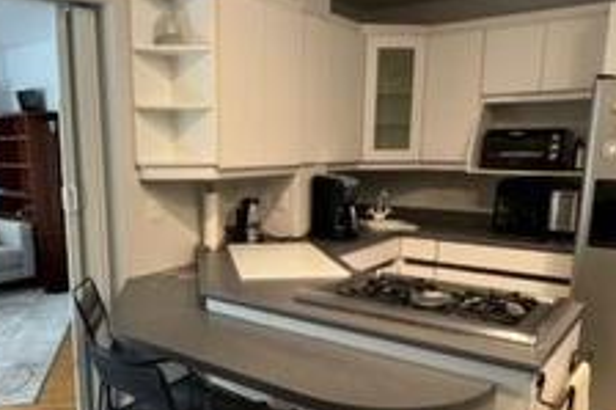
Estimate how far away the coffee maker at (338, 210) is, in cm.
311.1
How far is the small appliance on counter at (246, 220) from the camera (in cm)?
311.5
